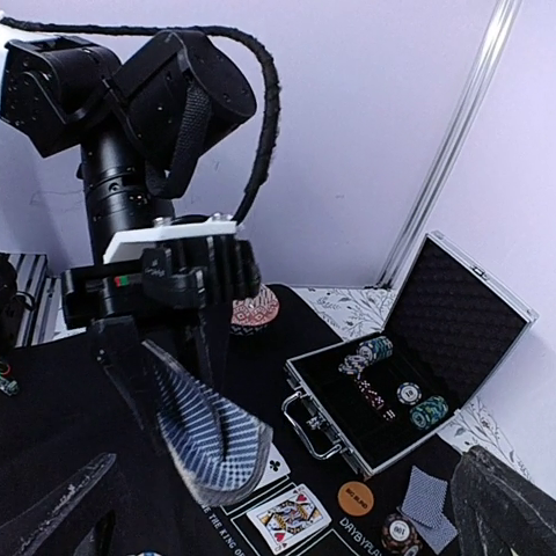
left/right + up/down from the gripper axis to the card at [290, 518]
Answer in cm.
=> 0.4 centimetres right; 32.9 centimetres down
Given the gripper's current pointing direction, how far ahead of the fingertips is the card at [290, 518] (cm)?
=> 17.5 centimetres
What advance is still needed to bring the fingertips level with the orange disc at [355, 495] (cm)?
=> 21.7 centimetres
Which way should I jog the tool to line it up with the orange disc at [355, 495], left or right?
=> right
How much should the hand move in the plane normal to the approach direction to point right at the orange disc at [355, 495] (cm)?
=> 8.6 centimetres right; 34.8 centimetres down
